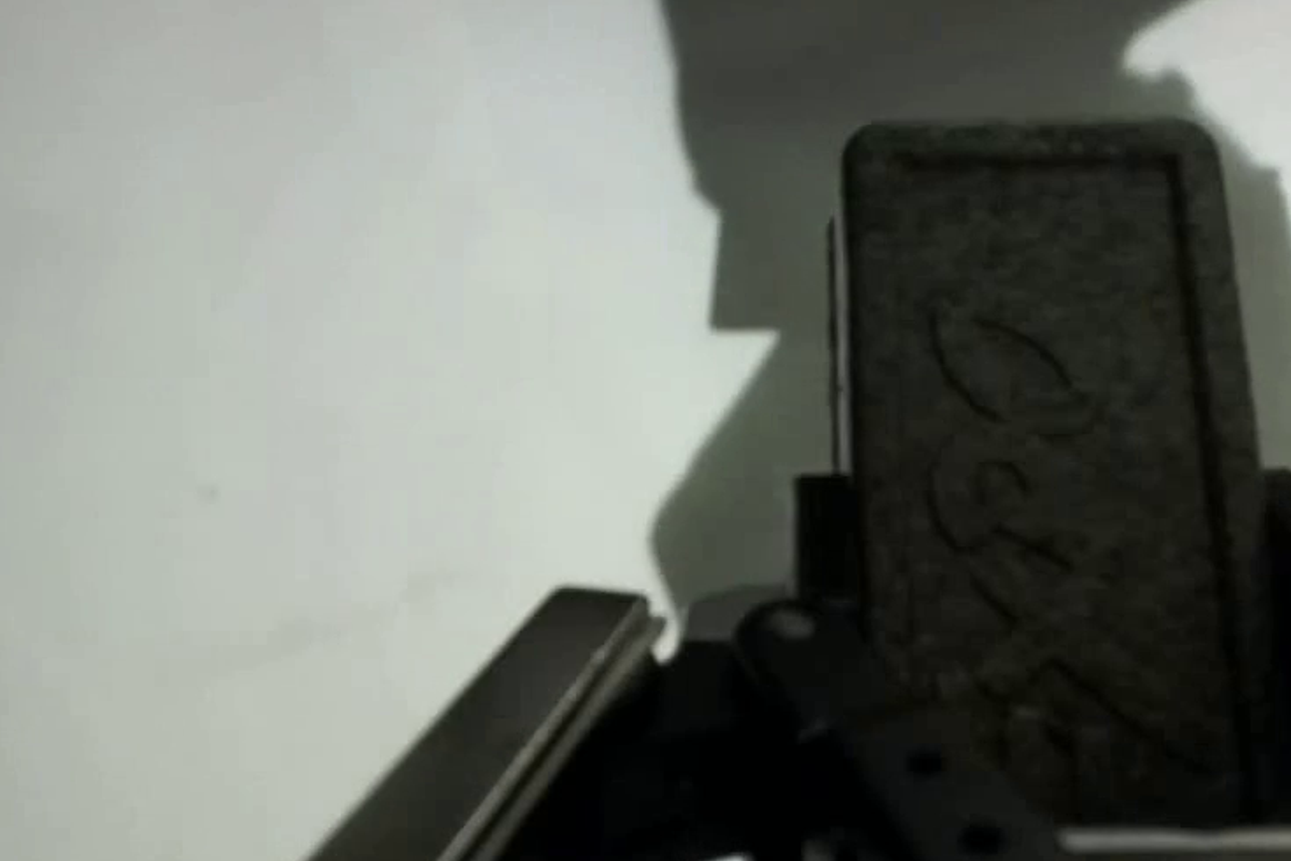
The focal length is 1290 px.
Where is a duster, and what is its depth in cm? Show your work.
Position in the image: (1058, 262)
Edge pixels: (856, 504), (1258, 450)
Size in pixels = √((1258 − 856)² + (504 − 450)²) = 406 px
Physical size ≈ 4.9 cm
Distance = focal length × physical size ÷ size in pixels = 1290 × 4.9 ÷ 406 = 15.6 cm
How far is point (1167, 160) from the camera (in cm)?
17.0
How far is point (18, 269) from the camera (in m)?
0.40
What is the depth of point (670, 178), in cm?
41.4
